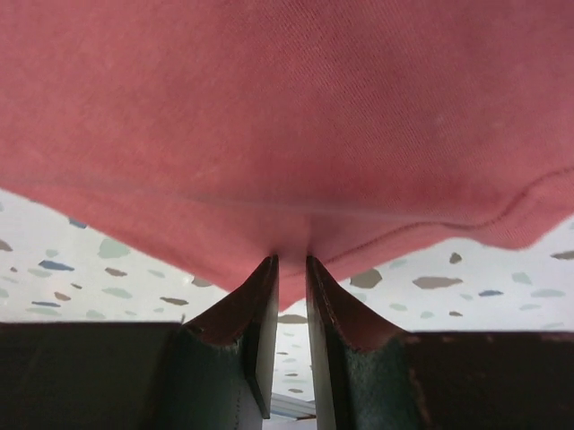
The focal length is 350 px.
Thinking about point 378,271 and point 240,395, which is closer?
point 240,395

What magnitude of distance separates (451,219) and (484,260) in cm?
4.0

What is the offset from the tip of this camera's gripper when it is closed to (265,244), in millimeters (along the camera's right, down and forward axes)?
(-11, -8, 2)

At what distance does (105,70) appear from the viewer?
3.45 inches

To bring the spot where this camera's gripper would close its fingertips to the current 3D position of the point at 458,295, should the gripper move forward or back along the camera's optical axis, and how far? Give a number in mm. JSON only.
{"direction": "forward", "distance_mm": 28}

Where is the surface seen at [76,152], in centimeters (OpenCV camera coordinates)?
(-6.8, -2.1, 10.9)

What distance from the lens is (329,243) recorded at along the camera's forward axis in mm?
148

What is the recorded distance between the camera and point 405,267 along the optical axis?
0.520 ft

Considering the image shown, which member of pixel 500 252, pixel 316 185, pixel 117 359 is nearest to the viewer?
pixel 117 359

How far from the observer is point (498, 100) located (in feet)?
0.29

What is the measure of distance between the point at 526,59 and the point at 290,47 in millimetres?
55

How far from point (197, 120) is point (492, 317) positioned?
0.626 feet

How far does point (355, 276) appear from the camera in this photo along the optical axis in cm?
16.7

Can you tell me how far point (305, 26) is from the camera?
78 millimetres

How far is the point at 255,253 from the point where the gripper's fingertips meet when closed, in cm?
1.7

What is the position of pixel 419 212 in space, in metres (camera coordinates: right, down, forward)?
(0.044, -0.003, 0.124)

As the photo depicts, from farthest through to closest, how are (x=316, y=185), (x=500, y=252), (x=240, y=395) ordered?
(x=500, y=252) > (x=316, y=185) > (x=240, y=395)

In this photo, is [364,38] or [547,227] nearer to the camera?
[364,38]

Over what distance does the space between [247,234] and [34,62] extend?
0.09 metres

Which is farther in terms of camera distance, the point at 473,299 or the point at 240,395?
the point at 473,299

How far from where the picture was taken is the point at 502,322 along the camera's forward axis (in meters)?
0.20

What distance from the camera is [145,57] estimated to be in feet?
0.28

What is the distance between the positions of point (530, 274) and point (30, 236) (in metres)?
0.22

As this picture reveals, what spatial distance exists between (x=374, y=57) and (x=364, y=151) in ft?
0.10

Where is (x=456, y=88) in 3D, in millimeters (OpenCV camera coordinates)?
(41, -33, 88)

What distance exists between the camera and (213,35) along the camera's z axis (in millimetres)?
80

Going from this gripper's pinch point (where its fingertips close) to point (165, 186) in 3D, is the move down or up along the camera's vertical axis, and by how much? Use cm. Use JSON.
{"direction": "up", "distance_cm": 2.9}
